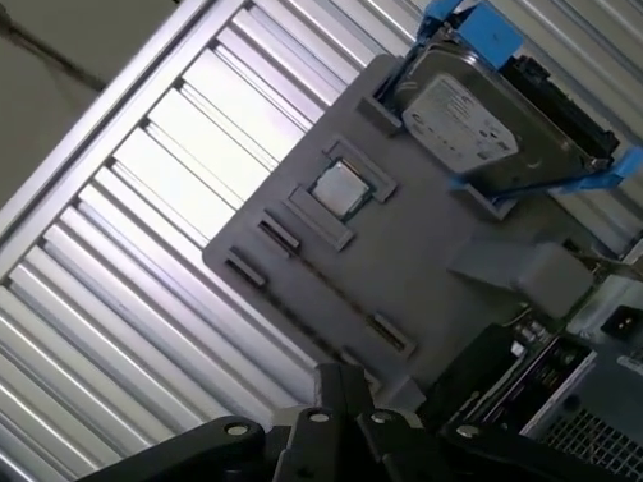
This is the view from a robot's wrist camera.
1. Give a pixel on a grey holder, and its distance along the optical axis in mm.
x=404, y=283, 377 millimetres
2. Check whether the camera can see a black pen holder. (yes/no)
No
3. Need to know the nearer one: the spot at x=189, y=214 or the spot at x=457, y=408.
The spot at x=457, y=408
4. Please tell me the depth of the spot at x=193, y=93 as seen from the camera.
372 millimetres
